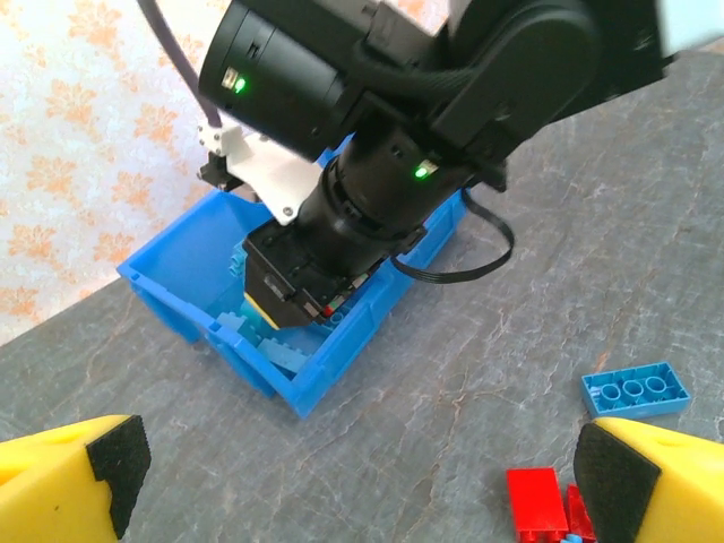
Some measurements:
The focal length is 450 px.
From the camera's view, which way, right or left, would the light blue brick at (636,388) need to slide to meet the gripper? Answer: left
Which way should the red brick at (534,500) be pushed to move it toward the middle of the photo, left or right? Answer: left
